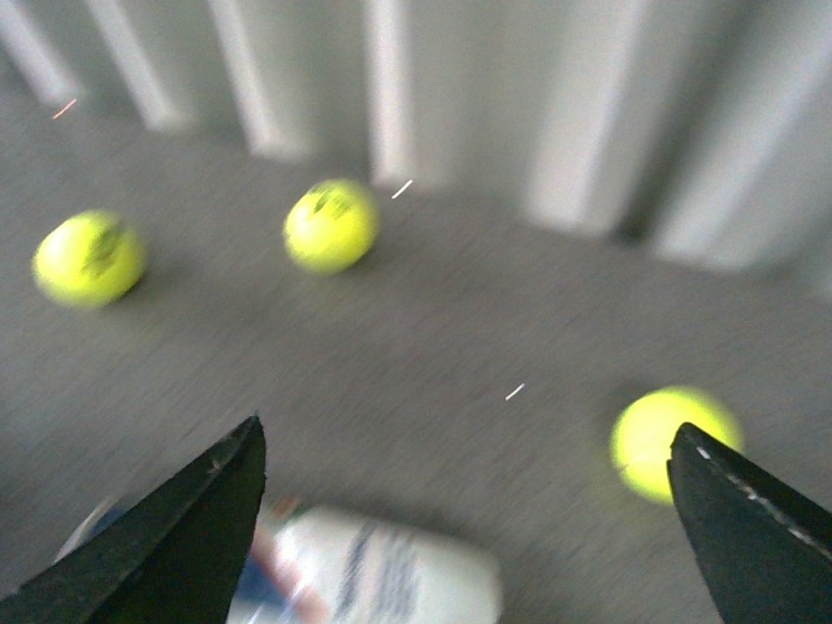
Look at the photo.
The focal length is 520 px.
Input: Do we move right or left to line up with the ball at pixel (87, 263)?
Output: left
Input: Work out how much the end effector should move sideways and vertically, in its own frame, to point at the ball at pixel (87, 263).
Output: 10.5in to the left and 3.7in down
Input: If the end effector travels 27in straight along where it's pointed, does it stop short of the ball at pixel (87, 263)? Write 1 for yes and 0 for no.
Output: 0
